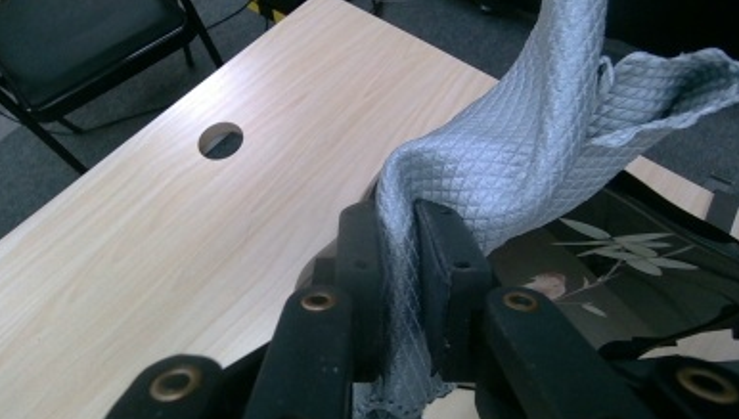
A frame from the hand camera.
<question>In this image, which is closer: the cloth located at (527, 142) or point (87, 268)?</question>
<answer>the cloth located at (527, 142)</answer>
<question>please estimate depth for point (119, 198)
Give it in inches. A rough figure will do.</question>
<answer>16 in</answer>
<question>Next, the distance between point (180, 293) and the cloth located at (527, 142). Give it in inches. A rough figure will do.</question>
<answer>14 in</answer>
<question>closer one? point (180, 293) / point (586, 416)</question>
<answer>point (586, 416)</answer>
